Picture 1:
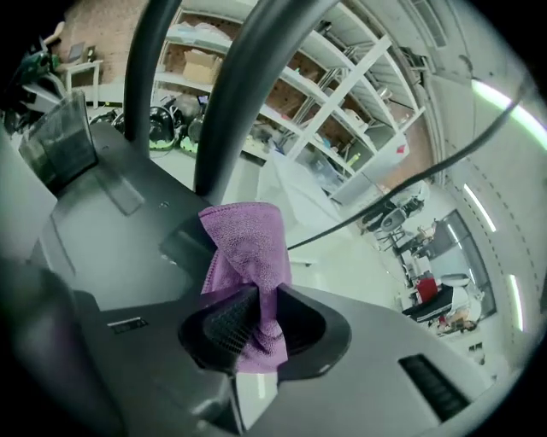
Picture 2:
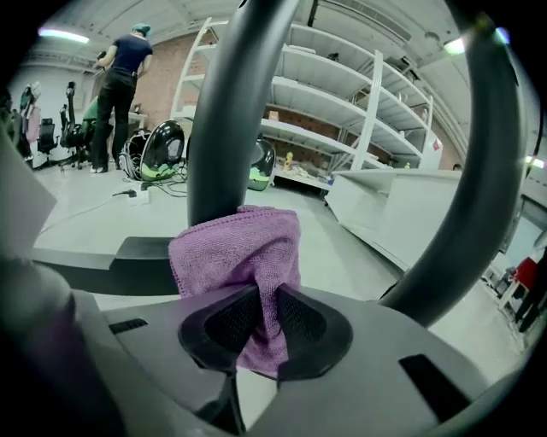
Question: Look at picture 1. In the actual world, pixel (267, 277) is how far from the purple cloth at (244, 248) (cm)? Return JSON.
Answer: {"result_cm": 3.0}

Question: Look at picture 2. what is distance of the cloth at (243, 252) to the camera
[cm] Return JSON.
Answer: {"result_cm": 9.7}

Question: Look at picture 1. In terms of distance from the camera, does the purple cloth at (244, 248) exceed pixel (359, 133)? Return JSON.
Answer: {"result": false}

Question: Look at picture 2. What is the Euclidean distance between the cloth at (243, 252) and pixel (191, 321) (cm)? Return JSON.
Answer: {"result_cm": 5.8}

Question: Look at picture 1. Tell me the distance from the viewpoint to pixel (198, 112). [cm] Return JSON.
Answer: {"result_cm": 80.3}

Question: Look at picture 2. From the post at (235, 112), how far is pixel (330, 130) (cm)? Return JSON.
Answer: {"result_cm": 207.3}

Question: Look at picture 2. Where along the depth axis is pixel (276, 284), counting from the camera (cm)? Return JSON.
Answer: {"result_cm": 9.8}

